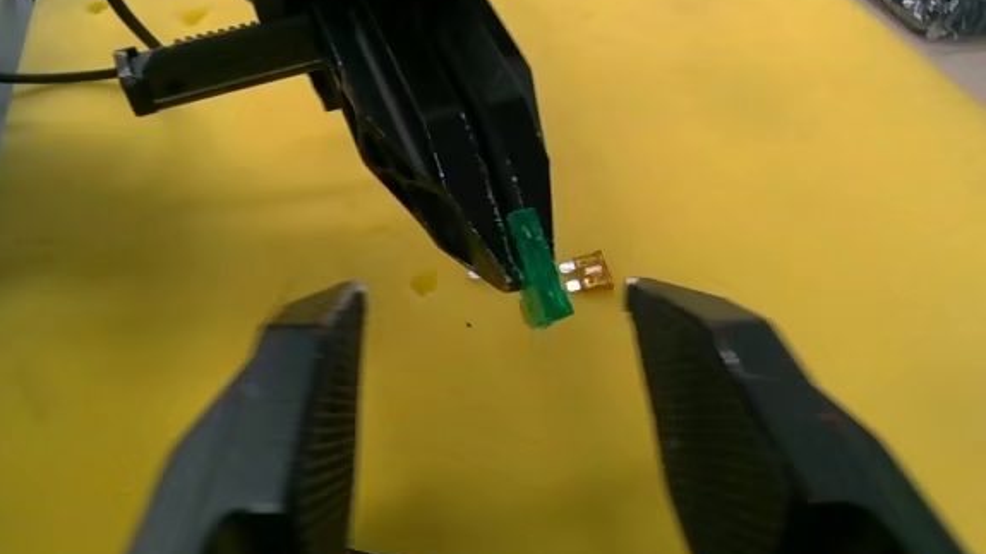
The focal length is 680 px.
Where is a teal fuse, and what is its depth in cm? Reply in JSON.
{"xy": [546, 304], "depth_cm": 12.1}
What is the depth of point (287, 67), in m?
0.152
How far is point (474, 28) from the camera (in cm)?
13.4
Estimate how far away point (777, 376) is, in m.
0.069
